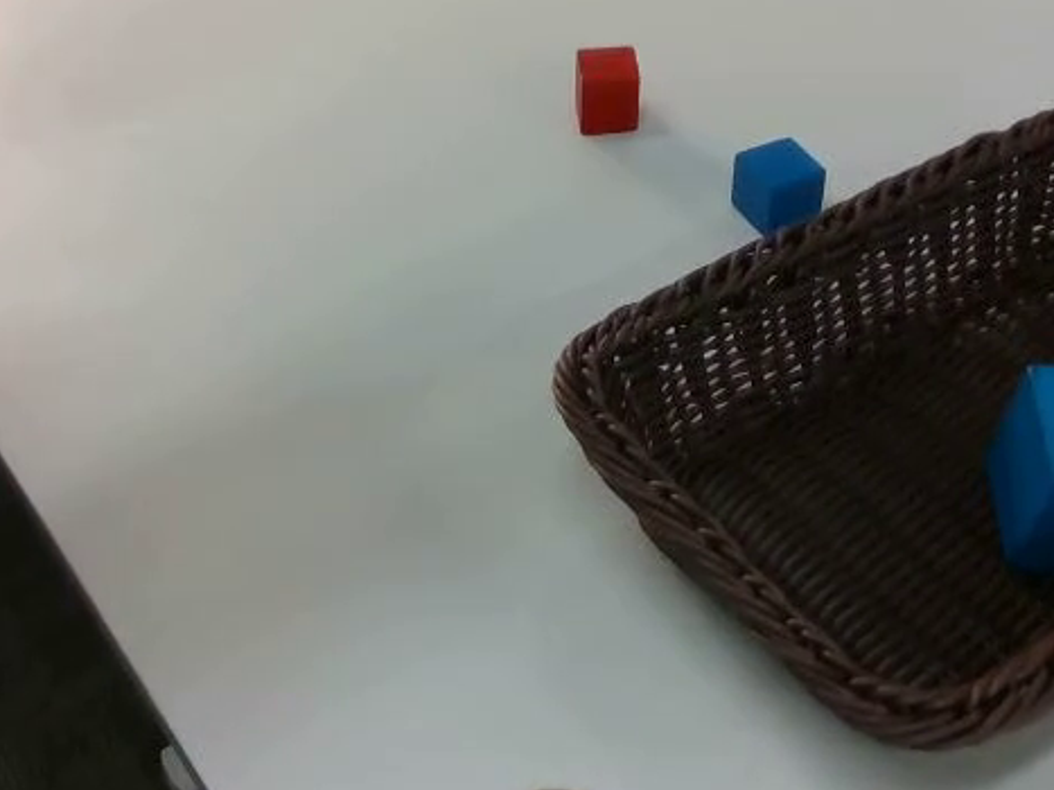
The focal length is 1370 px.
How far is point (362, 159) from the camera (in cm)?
67.1
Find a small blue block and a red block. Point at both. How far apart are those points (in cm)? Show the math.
Small blue block: at (777, 188), depth ≈ 60.2 cm
Red block: at (608, 71), depth ≈ 66.1 cm
Difference in the image plane ≈ 9.8 cm
Depth difference = 66.1 − 60.2 = 5.9 cm
Straight-line distance = √(difference in the image plane² + depth difference²) = √(9.8² + 5.9²) = 11.4 cm
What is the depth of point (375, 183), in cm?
65.6
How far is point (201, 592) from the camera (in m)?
0.492
